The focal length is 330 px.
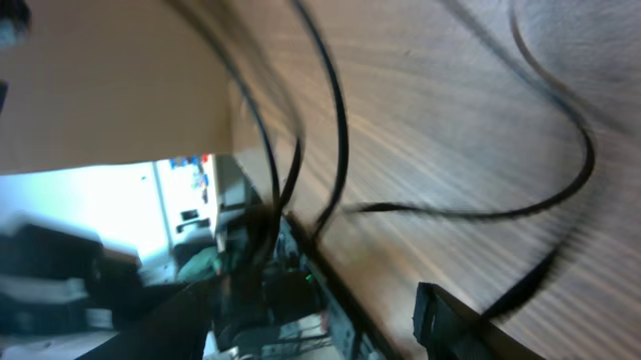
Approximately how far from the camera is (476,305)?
9.20 inches

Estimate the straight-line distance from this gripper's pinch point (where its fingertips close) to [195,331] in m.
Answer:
0.03

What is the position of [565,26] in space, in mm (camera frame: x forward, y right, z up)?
(155, 120, 74)

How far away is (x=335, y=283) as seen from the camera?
43.1 centimetres

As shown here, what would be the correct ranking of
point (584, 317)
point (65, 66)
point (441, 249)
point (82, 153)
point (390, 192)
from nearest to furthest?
point (584, 317)
point (441, 249)
point (390, 192)
point (65, 66)
point (82, 153)

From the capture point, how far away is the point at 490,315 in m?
0.22

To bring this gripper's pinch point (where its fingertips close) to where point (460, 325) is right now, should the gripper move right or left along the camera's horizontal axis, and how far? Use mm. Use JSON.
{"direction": "right", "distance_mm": 31}

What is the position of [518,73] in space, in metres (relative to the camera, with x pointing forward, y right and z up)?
(0.178, 0.111, 0.059)

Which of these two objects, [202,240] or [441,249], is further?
[202,240]

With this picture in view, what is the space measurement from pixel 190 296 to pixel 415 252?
0.24 m

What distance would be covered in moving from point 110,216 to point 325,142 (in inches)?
105.23

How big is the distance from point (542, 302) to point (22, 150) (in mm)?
873

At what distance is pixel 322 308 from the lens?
40.7 cm

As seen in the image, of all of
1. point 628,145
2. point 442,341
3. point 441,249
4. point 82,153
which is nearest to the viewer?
point 442,341

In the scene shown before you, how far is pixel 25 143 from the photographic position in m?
0.65

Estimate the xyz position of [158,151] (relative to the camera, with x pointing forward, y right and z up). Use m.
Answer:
(0.777, -0.380, 0.067)

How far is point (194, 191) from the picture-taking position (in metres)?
2.60

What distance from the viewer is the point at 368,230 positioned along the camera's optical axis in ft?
1.14

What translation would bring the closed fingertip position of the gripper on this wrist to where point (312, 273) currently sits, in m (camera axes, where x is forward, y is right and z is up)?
(0.349, -0.006, -0.094)

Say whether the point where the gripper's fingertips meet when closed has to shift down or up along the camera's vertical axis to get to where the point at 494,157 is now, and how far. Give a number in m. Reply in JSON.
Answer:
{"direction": "up", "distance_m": 0.048}

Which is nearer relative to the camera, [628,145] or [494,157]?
[628,145]

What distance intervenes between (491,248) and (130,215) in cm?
284.2

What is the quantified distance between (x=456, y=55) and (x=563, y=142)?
0.09 metres

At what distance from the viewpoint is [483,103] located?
0.658 ft

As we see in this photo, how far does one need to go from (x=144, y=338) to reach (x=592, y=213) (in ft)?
0.64

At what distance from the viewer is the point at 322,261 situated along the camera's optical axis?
46.9 cm

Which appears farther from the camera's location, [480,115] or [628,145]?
[480,115]
